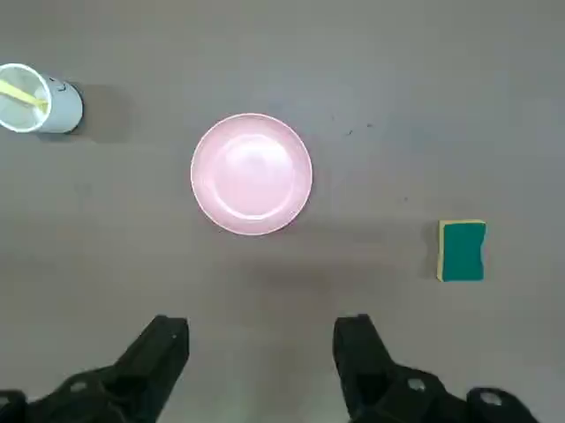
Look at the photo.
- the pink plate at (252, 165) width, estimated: 19.9 cm
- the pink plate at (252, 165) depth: 57.4 cm
